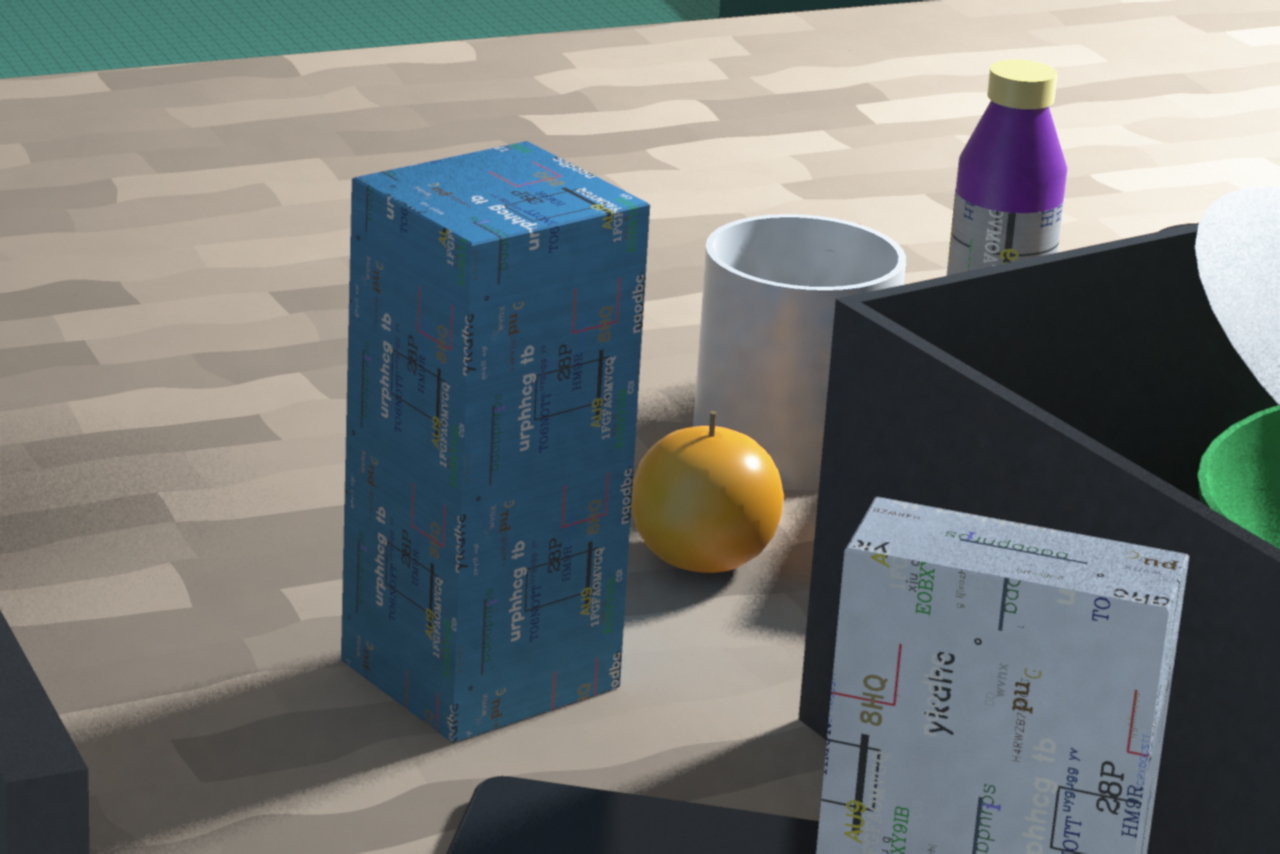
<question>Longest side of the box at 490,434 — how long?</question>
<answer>It's 0.21 m long.</answer>
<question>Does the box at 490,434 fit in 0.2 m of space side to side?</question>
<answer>Yes.</answer>
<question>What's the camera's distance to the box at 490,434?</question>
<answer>The camera is 1.17 m from the box at 490,434.</answer>
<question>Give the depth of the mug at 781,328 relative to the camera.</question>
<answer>I'd say 1.39 m.</answer>
